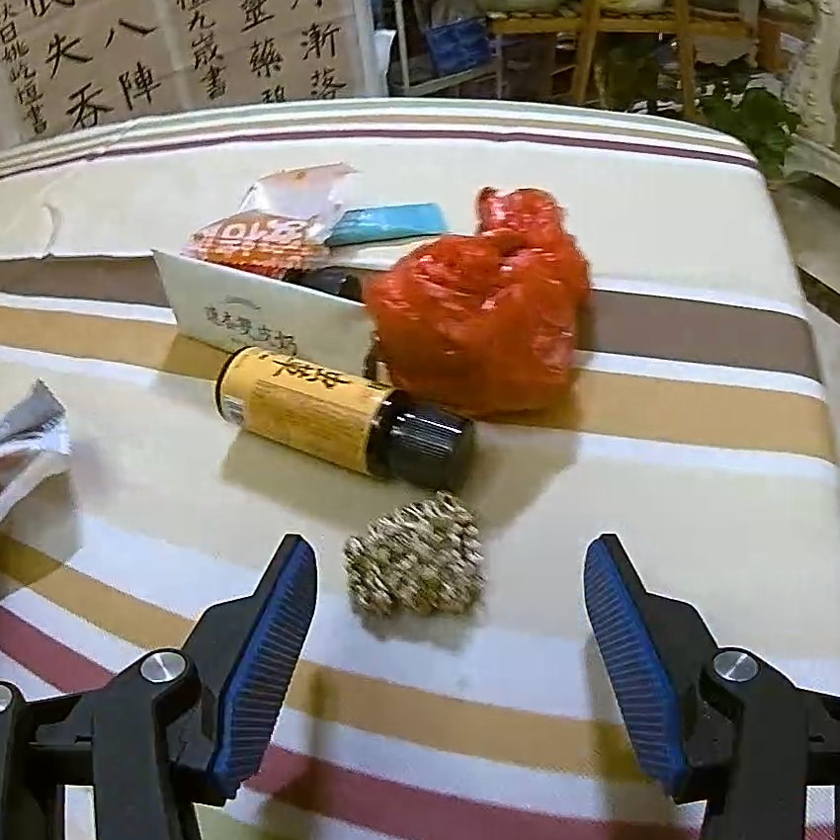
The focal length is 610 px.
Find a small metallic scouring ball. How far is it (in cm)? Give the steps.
Position in the image: (417, 566)
Opposite edges: (344, 562), (482, 552)
Span in the image = √((482 - 344)² + (562 - 552)²) = 138 px
Physical span ≈ 3.2 cm
Depth = focal length · physical span / span in the image = 610 · 3.2 / 138 = 14.1 cm
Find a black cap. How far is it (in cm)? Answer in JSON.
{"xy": [430, 446], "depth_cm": 14.4}
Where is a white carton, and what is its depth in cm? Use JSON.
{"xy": [264, 319], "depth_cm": 17.3}
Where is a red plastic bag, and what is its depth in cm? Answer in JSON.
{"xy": [486, 314], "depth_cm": 14.4}
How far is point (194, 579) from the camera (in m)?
0.141
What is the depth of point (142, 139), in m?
0.360
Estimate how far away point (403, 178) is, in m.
0.270
